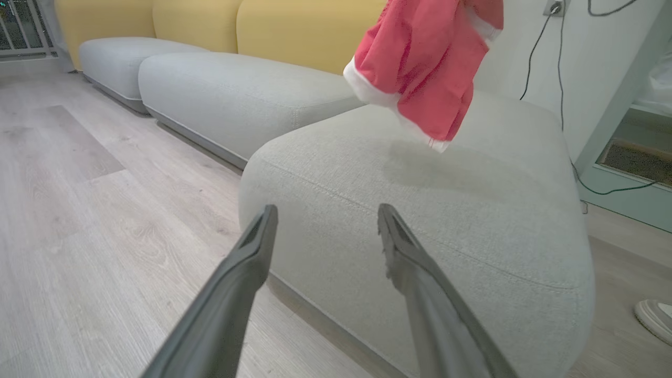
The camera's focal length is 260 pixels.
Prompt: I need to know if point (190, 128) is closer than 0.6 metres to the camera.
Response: no

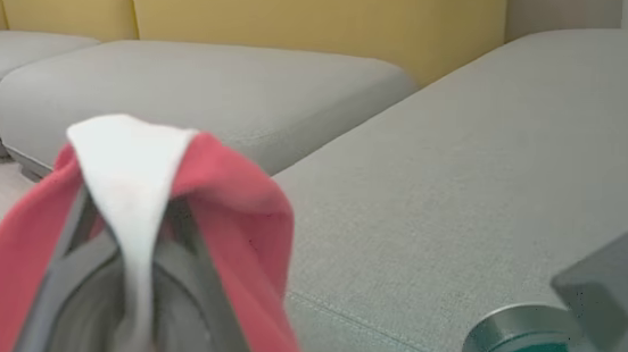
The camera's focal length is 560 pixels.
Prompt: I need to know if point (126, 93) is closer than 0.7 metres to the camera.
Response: no

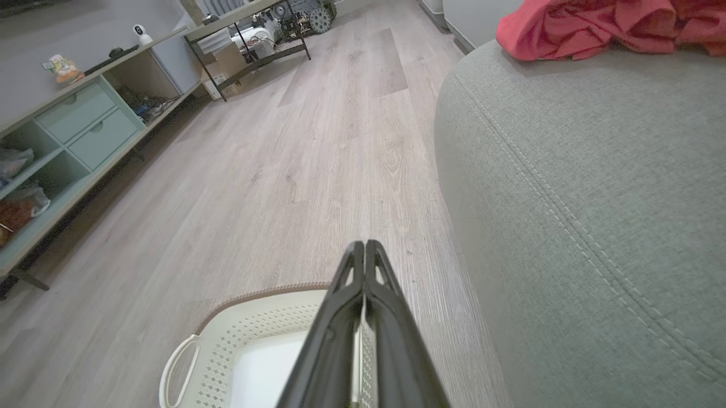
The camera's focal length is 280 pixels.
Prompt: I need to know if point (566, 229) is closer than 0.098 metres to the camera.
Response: no

